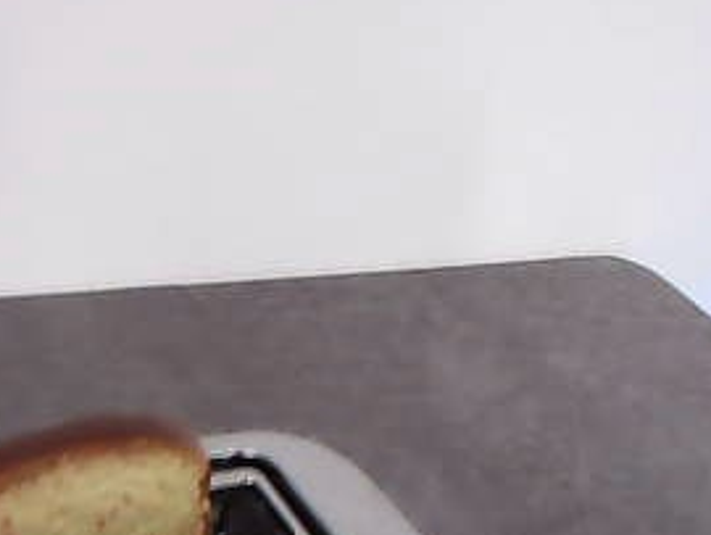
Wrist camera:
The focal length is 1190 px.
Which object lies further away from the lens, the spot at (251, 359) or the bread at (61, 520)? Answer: The spot at (251, 359)
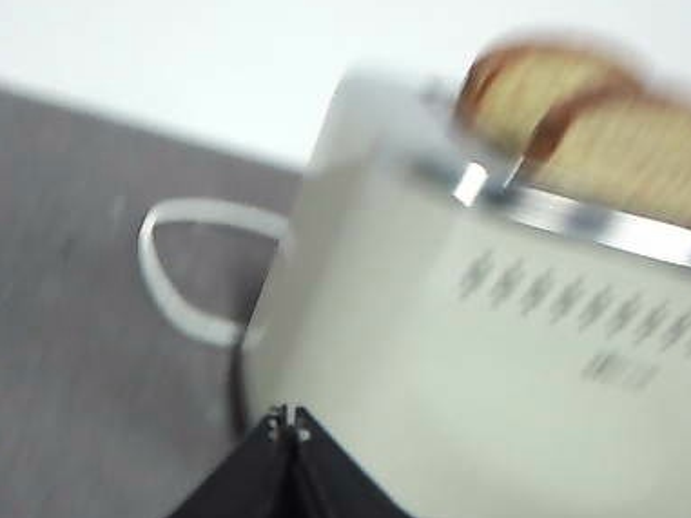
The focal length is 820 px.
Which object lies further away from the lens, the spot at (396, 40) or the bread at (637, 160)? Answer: The spot at (396, 40)
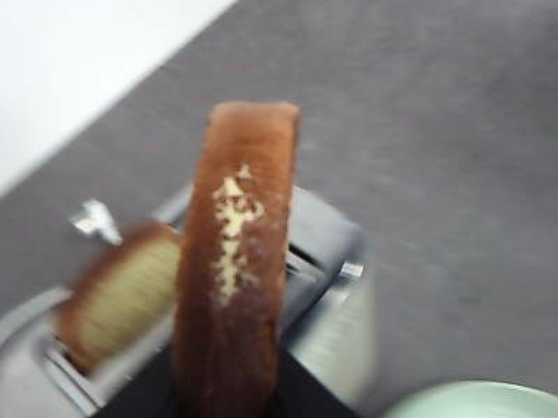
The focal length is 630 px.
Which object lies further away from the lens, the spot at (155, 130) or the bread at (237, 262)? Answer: The spot at (155, 130)
